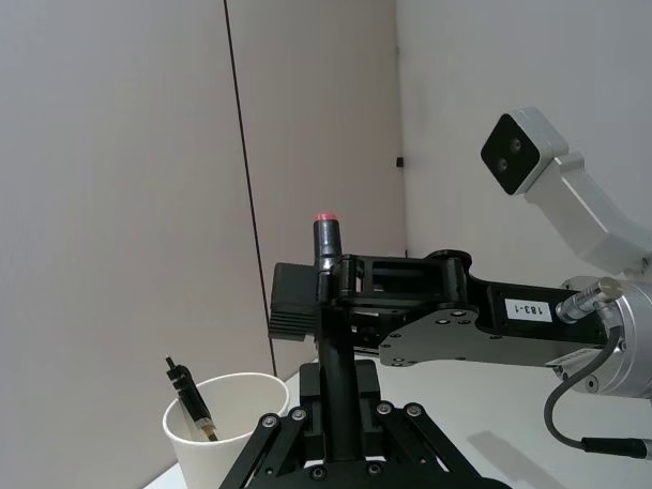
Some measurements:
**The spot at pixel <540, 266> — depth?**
67.5 cm

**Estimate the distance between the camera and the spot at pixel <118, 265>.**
35.7 cm

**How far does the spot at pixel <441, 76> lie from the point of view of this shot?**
70.7 cm

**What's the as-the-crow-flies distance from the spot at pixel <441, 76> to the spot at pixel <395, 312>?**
64.1 cm

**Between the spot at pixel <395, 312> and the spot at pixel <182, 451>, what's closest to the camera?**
the spot at pixel <395, 312>

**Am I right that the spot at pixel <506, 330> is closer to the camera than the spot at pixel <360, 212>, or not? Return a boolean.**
true

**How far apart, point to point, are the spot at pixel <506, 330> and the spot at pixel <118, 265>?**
31.0 cm

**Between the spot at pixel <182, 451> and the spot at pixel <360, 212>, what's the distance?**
48.2 cm

